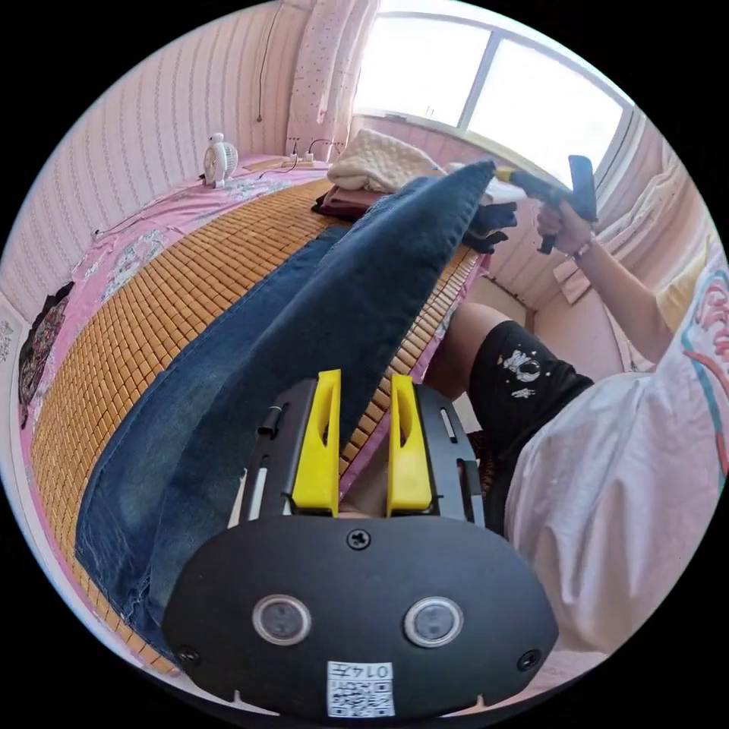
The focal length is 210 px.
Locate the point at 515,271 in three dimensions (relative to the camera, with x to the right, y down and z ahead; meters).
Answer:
(1.103, -0.743, 1.255)

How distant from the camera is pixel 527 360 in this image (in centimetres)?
30.0

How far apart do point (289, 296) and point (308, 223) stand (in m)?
0.319

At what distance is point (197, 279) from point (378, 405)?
0.491 m

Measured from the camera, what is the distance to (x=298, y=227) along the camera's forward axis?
505 mm

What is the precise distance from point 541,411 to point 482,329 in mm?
198

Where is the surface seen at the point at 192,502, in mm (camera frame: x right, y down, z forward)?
(-232, 173, 195)

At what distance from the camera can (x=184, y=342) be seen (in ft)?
1.003

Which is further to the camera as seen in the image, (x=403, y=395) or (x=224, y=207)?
(x=224, y=207)

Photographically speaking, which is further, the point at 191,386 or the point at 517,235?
the point at 517,235

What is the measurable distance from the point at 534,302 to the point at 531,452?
1.734m

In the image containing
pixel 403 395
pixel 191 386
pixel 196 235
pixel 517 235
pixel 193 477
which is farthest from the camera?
pixel 517 235

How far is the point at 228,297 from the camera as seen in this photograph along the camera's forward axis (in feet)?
1.209

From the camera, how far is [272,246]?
45.2 cm

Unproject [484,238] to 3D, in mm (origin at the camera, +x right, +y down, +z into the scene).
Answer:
(370, -422, 538)

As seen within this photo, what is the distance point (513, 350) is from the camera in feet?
1.059

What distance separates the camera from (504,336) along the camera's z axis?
0.346 meters

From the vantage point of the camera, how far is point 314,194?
631mm

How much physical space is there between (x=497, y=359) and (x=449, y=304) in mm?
182

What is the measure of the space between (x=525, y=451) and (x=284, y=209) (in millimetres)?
861

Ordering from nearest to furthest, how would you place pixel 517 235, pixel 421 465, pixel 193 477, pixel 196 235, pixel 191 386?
1. pixel 421 465
2. pixel 193 477
3. pixel 191 386
4. pixel 196 235
5. pixel 517 235

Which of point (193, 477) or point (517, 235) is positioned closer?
point (193, 477)

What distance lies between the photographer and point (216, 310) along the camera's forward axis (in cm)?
34.9
